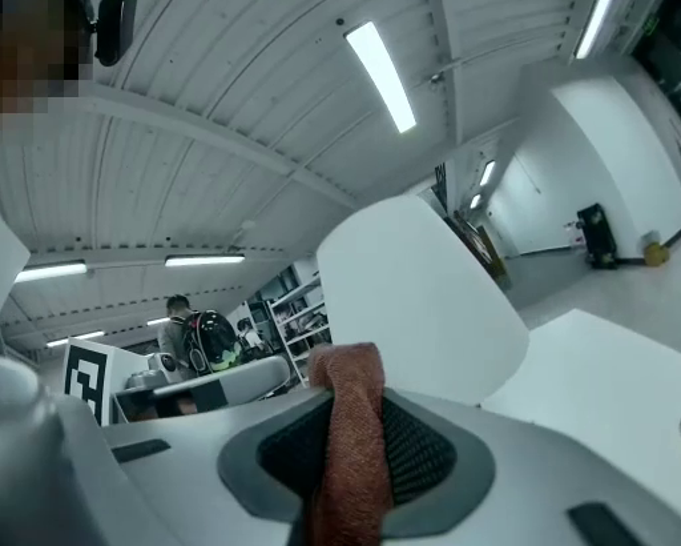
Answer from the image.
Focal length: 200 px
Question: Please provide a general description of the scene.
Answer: The photograph shows a spacious indoor area with a white corrugated ceiling and long light fixtures, viewed through a wide-angle lens. Pale grey and white equipment fills the foreground, and people and shelving are visible in the background.

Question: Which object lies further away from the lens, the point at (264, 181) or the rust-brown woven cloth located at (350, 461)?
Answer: point at (264, 181)

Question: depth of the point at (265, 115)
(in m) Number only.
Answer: 1.56

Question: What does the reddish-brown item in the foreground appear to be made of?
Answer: Soft, textured fabric

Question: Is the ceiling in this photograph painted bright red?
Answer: No, the ceiling is white or pale grey.

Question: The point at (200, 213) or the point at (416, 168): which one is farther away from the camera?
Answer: point at (416, 168)

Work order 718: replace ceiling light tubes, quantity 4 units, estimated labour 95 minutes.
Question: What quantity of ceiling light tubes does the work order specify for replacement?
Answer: The work order specifies 4 units.

